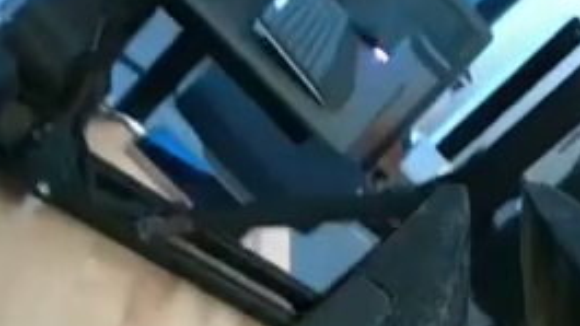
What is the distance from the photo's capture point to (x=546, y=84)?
309.1 cm

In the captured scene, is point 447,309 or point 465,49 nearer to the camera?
point 447,309

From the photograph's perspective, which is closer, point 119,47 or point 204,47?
point 119,47

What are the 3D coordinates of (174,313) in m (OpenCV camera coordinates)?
(-0.103, 0.139, 0.713)

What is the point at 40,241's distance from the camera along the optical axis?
66.4 centimetres

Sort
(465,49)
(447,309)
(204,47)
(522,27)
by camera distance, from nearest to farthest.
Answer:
(447,309) → (204,47) → (465,49) → (522,27)

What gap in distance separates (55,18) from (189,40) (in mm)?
518

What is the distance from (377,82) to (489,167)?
0.804 m

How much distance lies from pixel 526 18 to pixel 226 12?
2855 millimetres

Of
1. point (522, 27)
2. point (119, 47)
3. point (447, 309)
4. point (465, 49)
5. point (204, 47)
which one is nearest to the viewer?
point (447, 309)

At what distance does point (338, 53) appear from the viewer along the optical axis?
1334 millimetres

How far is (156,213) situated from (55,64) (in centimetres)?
17.9

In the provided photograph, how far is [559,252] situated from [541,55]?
3189 millimetres

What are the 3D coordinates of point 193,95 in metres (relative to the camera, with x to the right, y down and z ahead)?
(-0.222, -0.166, 1.760)

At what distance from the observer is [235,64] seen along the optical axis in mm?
1099

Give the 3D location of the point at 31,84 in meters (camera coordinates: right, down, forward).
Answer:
(-0.212, -0.068, 0.640)

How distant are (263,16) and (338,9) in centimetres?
39.3

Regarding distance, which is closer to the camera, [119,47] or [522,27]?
[119,47]

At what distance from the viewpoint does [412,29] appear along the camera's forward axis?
7.124 ft

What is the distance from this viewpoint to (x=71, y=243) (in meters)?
0.688

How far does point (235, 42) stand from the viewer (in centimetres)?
109.4

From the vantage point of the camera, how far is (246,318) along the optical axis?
78.3 centimetres

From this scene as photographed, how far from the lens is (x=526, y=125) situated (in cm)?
65.0
